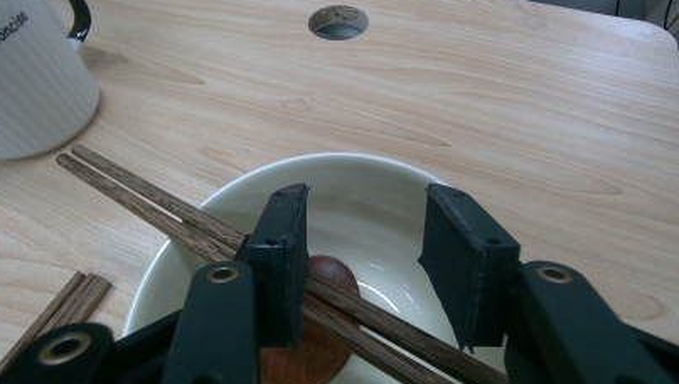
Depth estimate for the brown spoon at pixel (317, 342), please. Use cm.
About 13.0 centimetres.

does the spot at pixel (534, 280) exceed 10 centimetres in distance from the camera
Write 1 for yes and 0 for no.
0

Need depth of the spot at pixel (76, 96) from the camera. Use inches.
About 8.9 inches.

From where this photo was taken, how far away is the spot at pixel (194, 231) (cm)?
About 10.5 centimetres.

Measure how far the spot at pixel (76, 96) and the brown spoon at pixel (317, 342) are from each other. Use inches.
About 8.5 inches.

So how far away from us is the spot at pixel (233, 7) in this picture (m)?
About 0.316 metres.

